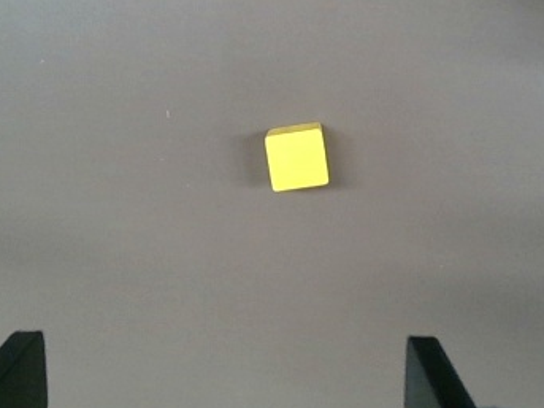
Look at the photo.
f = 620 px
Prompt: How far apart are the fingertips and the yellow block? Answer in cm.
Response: roughly 37.1cm

